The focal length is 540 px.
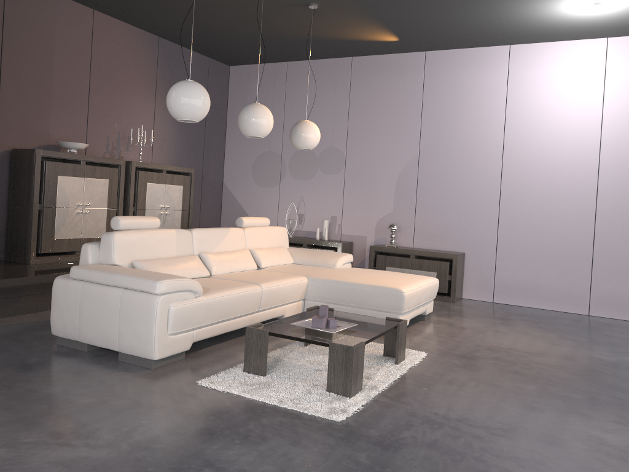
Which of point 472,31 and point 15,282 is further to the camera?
point 472,31

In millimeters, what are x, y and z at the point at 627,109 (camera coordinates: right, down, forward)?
(3309, -1057, 5752)

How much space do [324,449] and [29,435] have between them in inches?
48.5

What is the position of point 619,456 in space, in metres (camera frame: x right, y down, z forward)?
(1.35, 1.10, 2.41)

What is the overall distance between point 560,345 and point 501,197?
2258mm

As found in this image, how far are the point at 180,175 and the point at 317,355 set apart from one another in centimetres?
378

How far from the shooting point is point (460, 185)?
655 centimetres

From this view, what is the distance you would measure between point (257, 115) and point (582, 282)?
158 inches

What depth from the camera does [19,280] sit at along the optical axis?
431 centimetres

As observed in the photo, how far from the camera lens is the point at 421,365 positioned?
361 cm

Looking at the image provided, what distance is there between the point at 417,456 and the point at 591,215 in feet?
14.8

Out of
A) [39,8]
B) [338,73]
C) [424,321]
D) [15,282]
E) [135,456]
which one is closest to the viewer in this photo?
[135,456]

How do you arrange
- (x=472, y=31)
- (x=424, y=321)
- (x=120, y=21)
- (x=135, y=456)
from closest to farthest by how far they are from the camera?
(x=135, y=456)
(x=424, y=321)
(x=472, y=31)
(x=120, y=21)

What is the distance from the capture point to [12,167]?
5.19 metres

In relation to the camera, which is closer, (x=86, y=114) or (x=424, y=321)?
(x=424, y=321)

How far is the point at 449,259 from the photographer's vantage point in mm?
6482

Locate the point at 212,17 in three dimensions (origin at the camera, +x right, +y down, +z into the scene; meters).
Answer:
(-1.13, -2.11, 5.99)

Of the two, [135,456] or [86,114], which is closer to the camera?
[135,456]

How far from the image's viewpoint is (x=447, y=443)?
2.44 meters

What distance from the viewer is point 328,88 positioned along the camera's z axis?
739 centimetres

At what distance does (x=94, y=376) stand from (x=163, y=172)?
150 inches

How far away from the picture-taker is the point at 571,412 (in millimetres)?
2928

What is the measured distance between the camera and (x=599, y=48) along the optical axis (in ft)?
19.3
